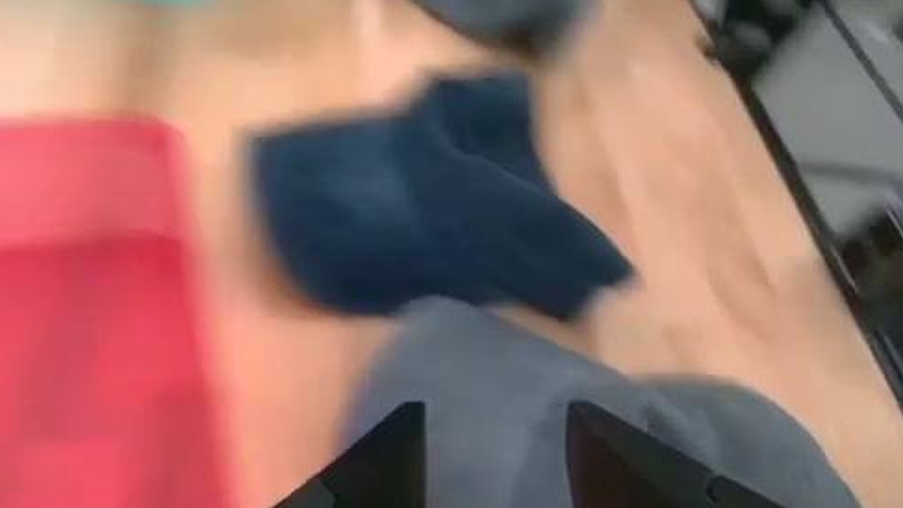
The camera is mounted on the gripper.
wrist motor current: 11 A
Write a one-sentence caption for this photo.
A black gripper hovers over dark blue and grey cloth items on a wooden surface, with something red to the left.

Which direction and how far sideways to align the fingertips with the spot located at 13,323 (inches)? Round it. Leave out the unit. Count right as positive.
-8

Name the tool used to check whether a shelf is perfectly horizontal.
a spirit level

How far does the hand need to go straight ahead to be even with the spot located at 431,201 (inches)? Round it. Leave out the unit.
8

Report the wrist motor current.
11 A

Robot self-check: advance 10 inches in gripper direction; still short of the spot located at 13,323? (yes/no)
no

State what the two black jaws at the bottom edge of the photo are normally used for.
gripping and holding objects

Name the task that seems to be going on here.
picking up or sorting fabric items

